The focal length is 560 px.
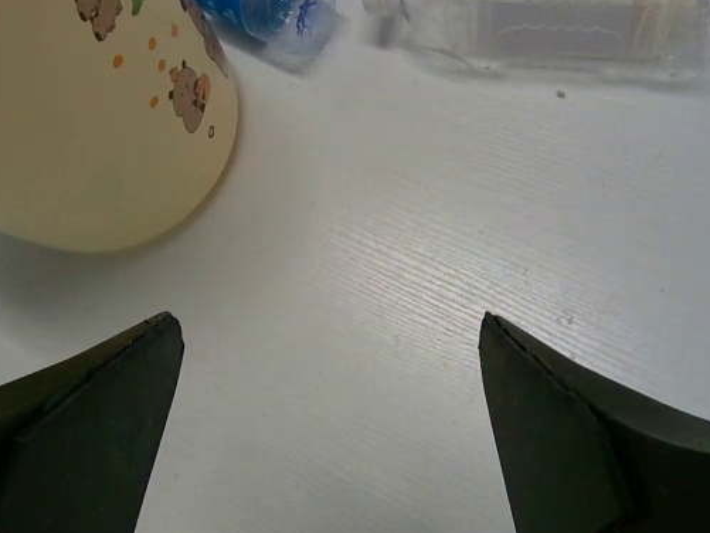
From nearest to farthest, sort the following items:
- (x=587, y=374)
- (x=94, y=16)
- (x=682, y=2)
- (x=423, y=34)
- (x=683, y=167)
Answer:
(x=587, y=374), (x=94, y=16), (x=682, y=2), (x=683, y=167), (x=423, y=34)

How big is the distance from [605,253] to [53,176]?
1.070ft

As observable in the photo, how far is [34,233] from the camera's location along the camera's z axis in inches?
13.59

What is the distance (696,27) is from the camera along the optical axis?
0.333 m

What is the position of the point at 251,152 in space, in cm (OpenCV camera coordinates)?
(-7.9, -8.7, 42.1)

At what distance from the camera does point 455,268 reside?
367 millimetres

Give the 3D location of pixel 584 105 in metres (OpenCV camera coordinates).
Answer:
(0.157, -0.110, 0.378)

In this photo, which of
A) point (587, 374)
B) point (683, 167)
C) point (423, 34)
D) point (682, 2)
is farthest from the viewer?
point (423, 34)

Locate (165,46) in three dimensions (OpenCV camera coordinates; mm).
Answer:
(-104, -121, 303)

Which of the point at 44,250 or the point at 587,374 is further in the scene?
the point at 44,250

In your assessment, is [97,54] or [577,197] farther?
[577,197]

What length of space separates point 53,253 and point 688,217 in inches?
17.94

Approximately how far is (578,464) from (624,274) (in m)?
0.291

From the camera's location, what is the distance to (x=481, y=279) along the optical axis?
0.362 metres

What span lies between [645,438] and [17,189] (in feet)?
1.023

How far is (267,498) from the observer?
13.85 inches

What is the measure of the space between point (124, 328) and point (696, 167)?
40.6 centimetres

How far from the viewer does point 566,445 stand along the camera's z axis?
92 millimetres

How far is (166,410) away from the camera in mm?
136

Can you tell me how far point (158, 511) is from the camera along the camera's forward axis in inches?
14.32

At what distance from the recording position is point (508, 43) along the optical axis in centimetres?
38.1

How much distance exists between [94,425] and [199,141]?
289 millimetres

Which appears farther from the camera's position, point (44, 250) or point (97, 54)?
point (44, 250)
